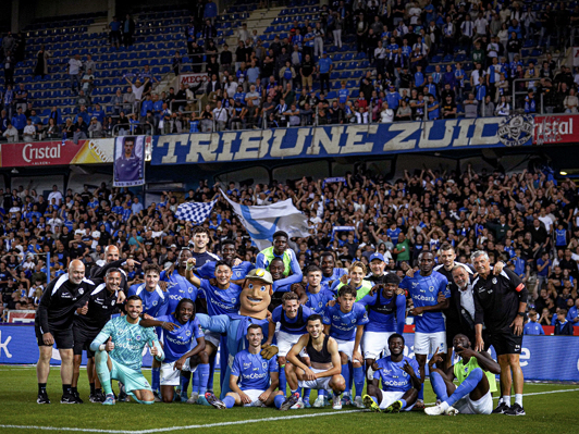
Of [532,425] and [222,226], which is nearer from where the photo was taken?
[532,425]

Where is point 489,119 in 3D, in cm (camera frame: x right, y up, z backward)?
(592, 290, -2518)

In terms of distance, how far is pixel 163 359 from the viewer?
1205 cm

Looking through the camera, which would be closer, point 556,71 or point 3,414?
point 3,414

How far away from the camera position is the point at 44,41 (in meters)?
38.3

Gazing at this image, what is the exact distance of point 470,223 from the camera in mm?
23110

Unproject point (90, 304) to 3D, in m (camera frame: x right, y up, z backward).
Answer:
(-2.82, -1.23, -12.04)

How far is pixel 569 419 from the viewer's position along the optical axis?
10.6 metres

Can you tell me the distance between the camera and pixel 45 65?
36.1 m

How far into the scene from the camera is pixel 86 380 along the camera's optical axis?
16.3 m

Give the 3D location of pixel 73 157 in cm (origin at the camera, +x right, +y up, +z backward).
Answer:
(-780, 216, -3067)

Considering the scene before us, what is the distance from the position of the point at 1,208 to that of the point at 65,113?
15.8 feet

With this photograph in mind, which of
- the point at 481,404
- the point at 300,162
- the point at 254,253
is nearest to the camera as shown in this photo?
the point at 481,404

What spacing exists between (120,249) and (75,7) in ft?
59.9

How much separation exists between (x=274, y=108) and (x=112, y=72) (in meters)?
9.85

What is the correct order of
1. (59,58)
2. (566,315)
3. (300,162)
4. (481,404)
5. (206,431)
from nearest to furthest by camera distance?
(206,431)
(481,404)
(566,315)
(300,162)
(59,58)

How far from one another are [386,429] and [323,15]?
24619 mm

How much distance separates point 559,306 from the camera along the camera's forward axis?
2010 cm

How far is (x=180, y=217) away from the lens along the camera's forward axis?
27.2 m

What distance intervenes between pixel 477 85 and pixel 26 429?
19934mm

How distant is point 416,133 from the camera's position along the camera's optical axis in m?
26.1

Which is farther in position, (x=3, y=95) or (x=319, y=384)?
(x=3, y=95)

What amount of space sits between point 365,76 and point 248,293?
17474 millimetres
